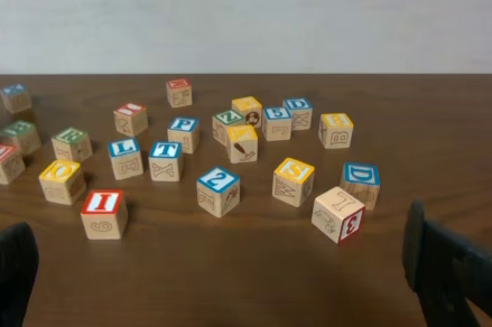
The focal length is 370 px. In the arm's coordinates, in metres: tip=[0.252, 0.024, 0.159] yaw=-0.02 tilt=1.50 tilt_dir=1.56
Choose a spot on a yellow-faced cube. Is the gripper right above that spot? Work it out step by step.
Yellow-faced cube: at (62, 181)
Spot straight below the gripper: below the picture
Offset right in the picture ≈ -0.154 m
Offset up in the picture ≈ 0.203 m
Picture right, in the arm's axes = (cos(yaw), sin(yaw)) = (cos(-0.02), sin(-0.02)) = (1.000, -0.020)
Picture up, in the arm's axes = (-sin(yaw), cos(yaw)) = (0.020, 1.000)
Move = offset right × picture right + offset up × picture up = -0.154 × (1.000, -0.020) + 0.203 × (0.020, 1.000) = (-0.150, 0.206) m
Goal = tip + move = (0.252, 0.024) + (-0.150, 0.206) = (0.102, 0.230) m
Length of the move = √((-0.150)² + 0.206²) = 0.255 m
Lined up (within 0.02 m)? 0.255 ≥ 0.02, so no
